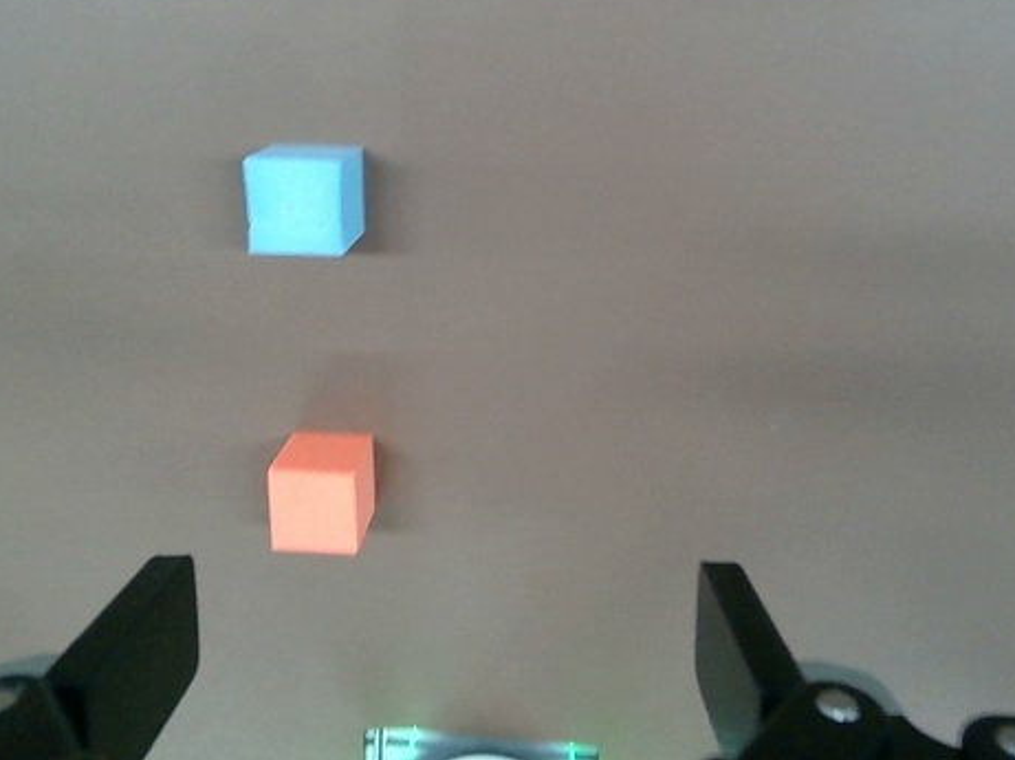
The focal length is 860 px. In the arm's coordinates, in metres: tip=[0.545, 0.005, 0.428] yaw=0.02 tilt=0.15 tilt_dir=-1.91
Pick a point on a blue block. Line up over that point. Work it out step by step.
Blue block: at (304, 201)
Going straight down, the gripper lands at: (522, 198)
Offset right in the image ≈ -0.132 m
Offset up in the image ≈ 0.010 m
Image right, in the arm's axes = (cos(yaw), sin(yaw)) = (cos(0.02), sin(0.02)) = (1.000, 0.020)
Image up, in the arm's axes = (-sin(yaw), cos(yaw)) = (-0.020, 1.000)
Move = offset right * image right + offset up * image up = -0.132 * (1.000, 0.020) + 0.010 * (-0.020, 1.000) = (-0.132, 0.007) m
New position = tip + move = (0.545, 0.005) + (-0.132, 0.007) = (0.413, 0.012) m
Distance to move = sqrt((-0.132)^2 + 0.007^2) = 0.132 m
Lined up before moving (within 0.02 m)? 0.132 >= 0.02, so no
